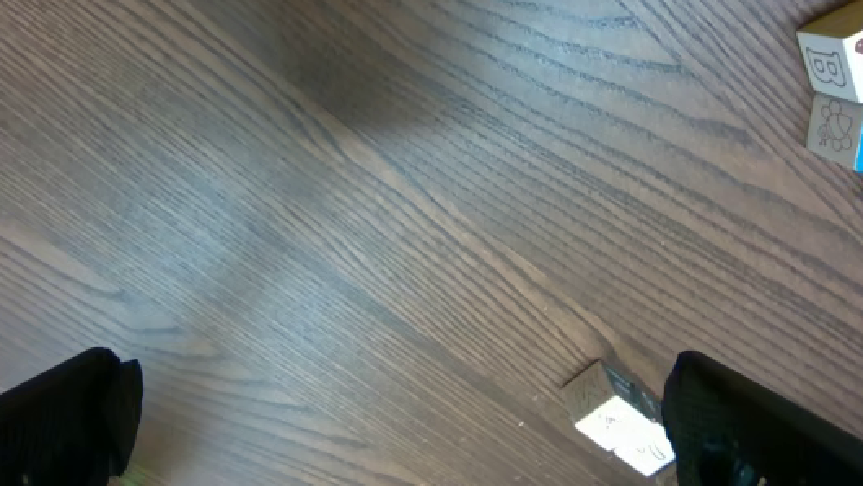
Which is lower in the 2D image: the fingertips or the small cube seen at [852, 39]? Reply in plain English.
In the 2D image, the fingertips appear lower than the small cube seen at [852, 39].
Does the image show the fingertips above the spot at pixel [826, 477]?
Yes.
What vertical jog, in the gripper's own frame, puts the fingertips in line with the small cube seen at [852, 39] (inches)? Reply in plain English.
The small cube seen at [852, 39] is 1.4 in up.
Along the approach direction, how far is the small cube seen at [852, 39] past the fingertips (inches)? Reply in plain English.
The small cube seen at [852, 39] is 5.6 in ahead.
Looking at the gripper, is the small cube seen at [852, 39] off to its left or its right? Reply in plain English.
Right.
